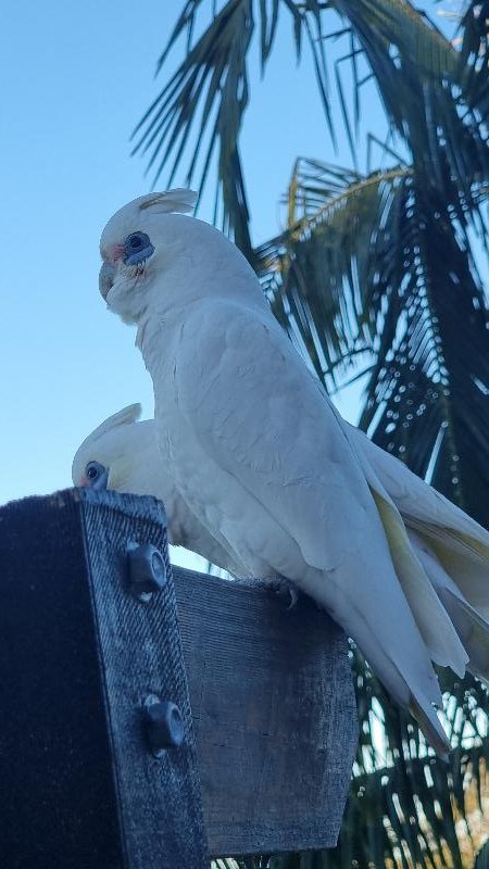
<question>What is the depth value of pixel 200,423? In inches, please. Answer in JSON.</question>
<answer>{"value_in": 53.6}</answer>
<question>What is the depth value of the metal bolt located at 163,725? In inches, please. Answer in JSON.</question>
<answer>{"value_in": 32.6}</answer>
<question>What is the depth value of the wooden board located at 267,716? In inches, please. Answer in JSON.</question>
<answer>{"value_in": 42.3}</answer>
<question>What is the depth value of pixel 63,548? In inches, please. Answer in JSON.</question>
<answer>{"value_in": 32.3}</answer>
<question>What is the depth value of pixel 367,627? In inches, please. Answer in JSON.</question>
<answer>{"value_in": 49.4}</answer>
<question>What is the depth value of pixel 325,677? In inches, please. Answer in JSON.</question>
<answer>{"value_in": 45.9}</answer>
